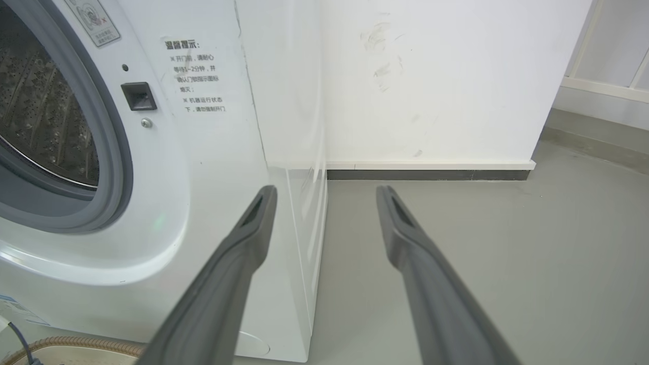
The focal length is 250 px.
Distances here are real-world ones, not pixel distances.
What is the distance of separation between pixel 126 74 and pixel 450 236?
749mm

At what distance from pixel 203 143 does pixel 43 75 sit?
1.985 ft

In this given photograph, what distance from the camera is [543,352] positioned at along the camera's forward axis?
0.449 m

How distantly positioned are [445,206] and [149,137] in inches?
31.33

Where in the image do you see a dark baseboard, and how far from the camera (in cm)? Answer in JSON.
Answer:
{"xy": [427, 173], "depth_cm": 89.6}

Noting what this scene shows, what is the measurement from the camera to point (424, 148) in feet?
2.766

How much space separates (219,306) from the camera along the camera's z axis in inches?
2.46

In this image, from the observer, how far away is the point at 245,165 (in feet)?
0.677

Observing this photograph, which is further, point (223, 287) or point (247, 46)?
point (247, 46)

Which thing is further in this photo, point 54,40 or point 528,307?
point 528,307

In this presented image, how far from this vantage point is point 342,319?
0.530 metres

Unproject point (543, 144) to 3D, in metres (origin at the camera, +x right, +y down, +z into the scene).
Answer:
(0.947, -0.166, 1.069)

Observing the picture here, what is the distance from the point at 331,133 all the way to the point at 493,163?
0.552m

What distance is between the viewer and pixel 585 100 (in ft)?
3.667

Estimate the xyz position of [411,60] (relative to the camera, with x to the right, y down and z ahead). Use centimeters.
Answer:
(24.3, -34.4, 70.6)

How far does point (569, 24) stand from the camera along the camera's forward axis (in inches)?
24.30

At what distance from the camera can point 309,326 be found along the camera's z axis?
1.502ft

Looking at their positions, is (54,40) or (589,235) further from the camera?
(589,235)
